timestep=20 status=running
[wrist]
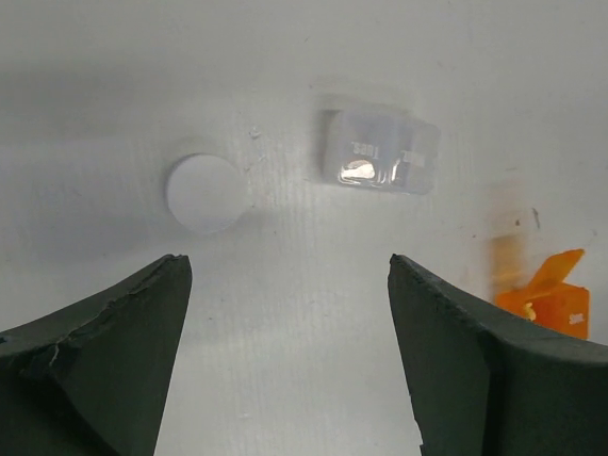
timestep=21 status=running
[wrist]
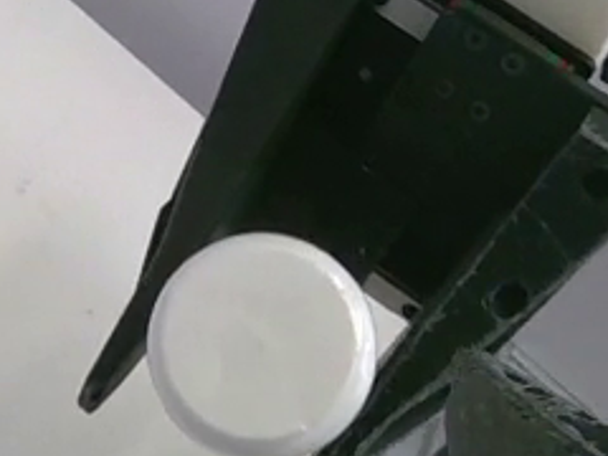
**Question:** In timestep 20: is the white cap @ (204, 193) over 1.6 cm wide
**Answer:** Yes.

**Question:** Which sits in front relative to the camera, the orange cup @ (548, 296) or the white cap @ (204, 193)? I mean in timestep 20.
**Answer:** Closer: the white cap

